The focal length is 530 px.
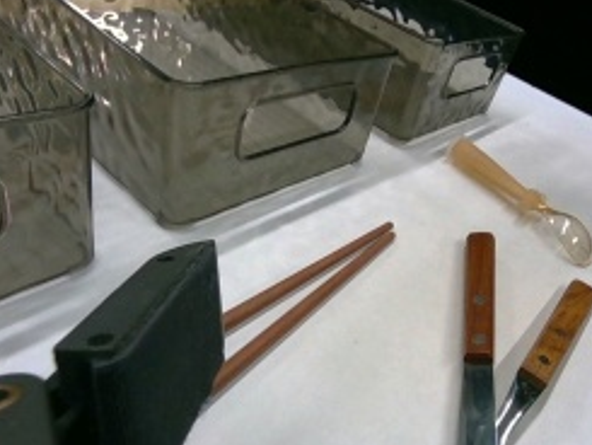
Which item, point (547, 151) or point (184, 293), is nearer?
point (184, 293)

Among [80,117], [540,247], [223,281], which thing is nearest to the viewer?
[80,117]

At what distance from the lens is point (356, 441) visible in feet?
0.63

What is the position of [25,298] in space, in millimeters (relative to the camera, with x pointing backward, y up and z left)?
(-217, -29, 103)

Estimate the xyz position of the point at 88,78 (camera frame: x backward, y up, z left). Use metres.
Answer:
(-0.261, 0.067, 0.095)

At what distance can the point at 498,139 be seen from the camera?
42.9cm

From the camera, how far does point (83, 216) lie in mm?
217

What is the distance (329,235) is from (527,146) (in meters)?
0.25

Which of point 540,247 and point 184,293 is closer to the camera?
point 184,293

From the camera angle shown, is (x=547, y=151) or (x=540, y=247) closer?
(x=540, y=247)

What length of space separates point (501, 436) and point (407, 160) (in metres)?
0.21

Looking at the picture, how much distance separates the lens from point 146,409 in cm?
7.1

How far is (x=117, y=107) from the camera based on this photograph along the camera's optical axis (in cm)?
25.2

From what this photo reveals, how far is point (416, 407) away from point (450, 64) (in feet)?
0.81

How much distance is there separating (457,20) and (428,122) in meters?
0.14

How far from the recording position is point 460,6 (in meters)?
0.46

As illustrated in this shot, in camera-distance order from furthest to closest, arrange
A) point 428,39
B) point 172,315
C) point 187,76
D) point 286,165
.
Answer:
point 187,76 > point 428,39 > point 286,165 > point 172,315

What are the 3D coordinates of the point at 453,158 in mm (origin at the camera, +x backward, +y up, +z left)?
(-373, 47, -115)

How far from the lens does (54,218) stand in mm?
207

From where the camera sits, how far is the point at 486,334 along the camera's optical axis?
0.23 m

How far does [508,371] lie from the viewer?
0.23 meters

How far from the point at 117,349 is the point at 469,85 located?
1.286 ft

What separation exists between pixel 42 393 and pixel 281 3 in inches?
13.63
